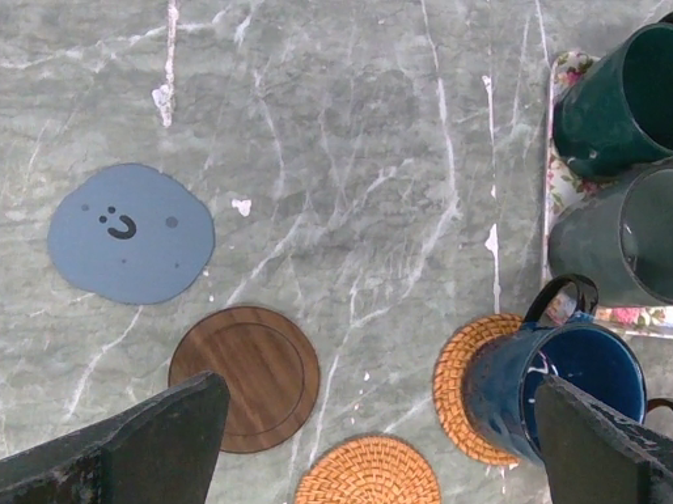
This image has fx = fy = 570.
In the depth comparison of the dark green cup at pixel (657,83) and the grey-blue coaster at pixel (130,233), the closer one is the grey-blue coaster.
The tan woven coaster at pixel (368,490) lies at roughly 370 mm from the camera.
The distance between the lens and the dark brown coaster at pixel (245,344) is 348 mm.
